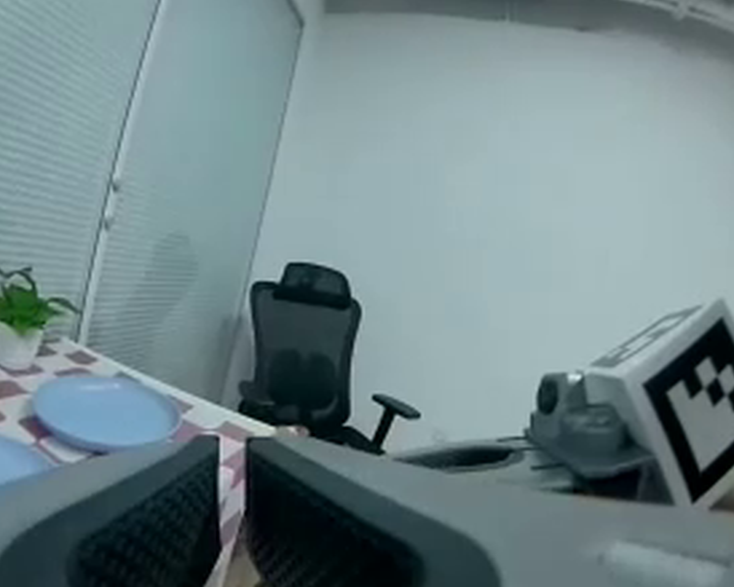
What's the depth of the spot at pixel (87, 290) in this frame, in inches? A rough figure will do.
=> 36 inches.
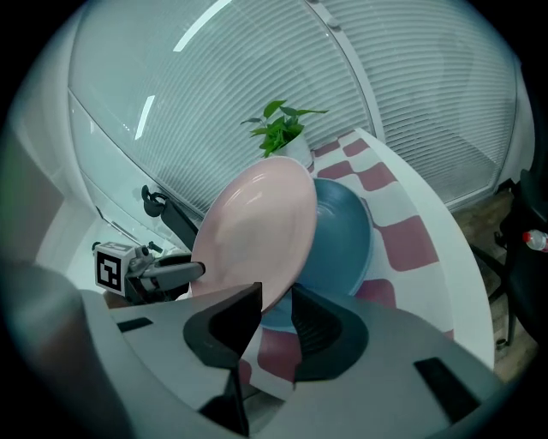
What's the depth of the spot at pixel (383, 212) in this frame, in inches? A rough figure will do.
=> 6 inches.
